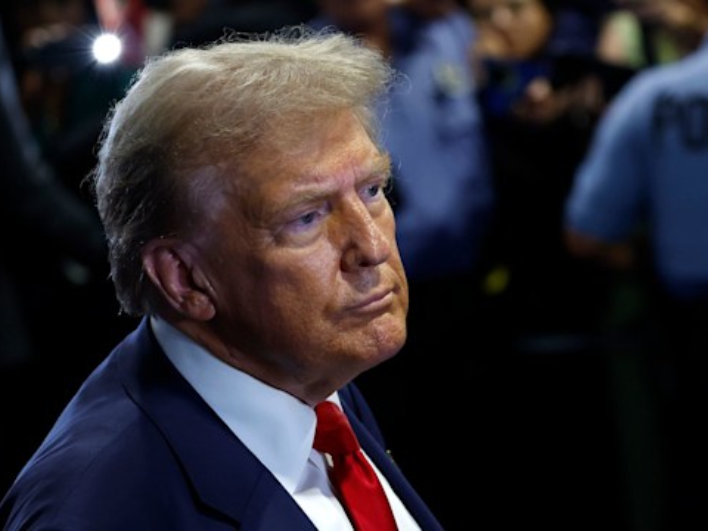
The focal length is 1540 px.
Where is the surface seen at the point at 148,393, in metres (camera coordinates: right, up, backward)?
(-0.24, -0.15, -1.81)

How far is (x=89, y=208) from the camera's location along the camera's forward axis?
4.07m

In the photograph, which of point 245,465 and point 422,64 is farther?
point 422,64

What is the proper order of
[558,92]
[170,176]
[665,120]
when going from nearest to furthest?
1. [170,176]
2. [665,120]
3. [558,92]

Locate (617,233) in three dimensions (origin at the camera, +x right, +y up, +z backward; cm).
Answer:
(68, 8, -393)

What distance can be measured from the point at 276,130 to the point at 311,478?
0.45m

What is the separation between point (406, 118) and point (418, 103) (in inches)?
2.0

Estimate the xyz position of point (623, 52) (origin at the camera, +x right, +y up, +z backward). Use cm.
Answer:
(82, 65, -464)

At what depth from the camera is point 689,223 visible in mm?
3744

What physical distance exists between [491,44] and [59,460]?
3.16 metres

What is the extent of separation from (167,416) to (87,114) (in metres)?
2.42

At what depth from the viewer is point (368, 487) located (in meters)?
1.94

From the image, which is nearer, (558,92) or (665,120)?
(665,120)

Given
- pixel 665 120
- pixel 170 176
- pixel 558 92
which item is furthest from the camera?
pixel 558 92

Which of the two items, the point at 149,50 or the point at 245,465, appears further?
the point at 149,50

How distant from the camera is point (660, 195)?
3790mm

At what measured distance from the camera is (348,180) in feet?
5.99

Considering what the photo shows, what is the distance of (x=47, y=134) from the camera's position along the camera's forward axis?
432 centimetres

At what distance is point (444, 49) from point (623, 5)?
697 mm

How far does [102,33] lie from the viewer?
4.51 metres

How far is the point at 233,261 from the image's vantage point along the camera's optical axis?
1816 millimetres

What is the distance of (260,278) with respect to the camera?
1817 millimetres

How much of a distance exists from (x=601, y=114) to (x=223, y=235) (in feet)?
9.19
